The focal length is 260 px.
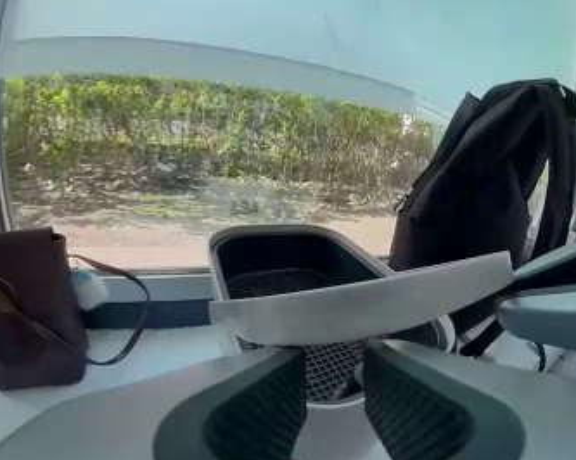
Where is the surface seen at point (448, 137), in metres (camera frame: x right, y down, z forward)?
(0.271, -0.158, 0.375)

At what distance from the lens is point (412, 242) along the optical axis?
0.371m

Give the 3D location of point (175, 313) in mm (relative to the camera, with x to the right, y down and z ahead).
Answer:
(-173, 128, 386)

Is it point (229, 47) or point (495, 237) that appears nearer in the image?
point (229, 47)

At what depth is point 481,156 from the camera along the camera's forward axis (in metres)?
0.290

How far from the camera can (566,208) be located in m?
0.233

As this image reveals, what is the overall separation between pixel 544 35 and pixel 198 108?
3.225 ft

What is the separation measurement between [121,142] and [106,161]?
3.8cm

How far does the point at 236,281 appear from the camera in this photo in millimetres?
321

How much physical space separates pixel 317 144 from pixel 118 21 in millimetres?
355

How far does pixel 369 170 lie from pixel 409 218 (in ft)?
0.544

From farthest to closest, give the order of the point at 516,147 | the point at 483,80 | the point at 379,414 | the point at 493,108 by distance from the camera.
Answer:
the point at 483,80
the point at 516,147
the point at 493,108
the point at 379,414

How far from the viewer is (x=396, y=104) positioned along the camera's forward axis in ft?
1.373

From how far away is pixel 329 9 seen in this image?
31.9 centimetres

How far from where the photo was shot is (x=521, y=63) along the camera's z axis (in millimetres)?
455

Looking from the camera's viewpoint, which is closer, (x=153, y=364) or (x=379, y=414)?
(x=379, y=414)

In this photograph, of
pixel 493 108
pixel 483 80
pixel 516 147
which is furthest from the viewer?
pixel 483 80

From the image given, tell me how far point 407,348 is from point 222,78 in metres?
0.379

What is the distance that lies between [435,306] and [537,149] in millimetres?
471

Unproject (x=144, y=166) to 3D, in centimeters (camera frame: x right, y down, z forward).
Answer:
(-22.0, -9.3, 37.4)

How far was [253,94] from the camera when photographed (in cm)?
36.6

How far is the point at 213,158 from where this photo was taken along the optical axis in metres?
0.400

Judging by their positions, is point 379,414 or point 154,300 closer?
point 379,414
